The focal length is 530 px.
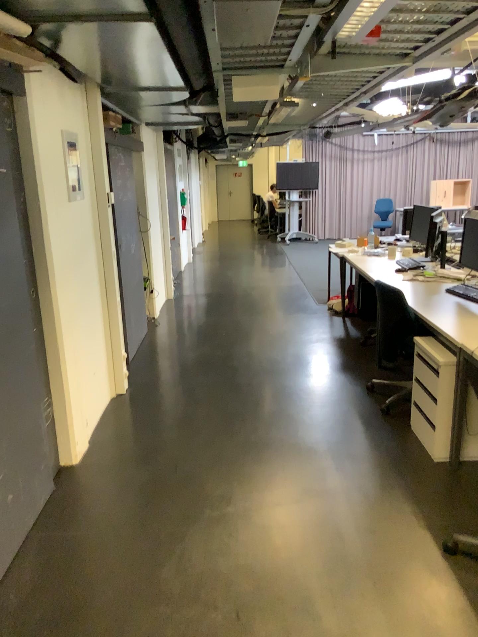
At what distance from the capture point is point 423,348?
3.01 m

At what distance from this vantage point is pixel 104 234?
3.85 m

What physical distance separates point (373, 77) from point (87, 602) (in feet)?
9.53

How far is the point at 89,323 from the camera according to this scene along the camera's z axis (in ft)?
11.6

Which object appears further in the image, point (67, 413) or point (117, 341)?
point (117, 341)

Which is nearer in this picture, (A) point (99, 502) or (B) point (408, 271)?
(A) point (99, 502)

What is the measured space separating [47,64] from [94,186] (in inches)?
57.5

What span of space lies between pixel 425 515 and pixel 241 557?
0.92 meters

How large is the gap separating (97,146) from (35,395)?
195 centimetres

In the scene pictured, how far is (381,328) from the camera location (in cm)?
368

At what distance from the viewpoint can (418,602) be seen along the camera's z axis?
2029 millimetres

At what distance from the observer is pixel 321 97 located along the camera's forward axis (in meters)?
3.71

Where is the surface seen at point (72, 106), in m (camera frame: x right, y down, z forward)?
(-1.01, -1.25, 3.22)

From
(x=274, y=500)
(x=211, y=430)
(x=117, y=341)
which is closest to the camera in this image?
(x=274, y=500)

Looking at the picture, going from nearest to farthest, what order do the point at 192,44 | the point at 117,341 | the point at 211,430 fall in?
the point at 192,44, the point at 211,430, the point at 117,341

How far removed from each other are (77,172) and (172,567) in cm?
237

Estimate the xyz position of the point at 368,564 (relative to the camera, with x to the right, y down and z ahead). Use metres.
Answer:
(0.55, 1.07, 2.23)

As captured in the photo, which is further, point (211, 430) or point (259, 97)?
point (211, 430)

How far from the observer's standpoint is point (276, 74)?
2637mm

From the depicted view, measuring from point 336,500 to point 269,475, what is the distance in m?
0.41

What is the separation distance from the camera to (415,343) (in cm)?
311

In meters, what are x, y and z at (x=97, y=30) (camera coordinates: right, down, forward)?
(-0.74, -1.47, 2.76)

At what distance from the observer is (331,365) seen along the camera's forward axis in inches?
179
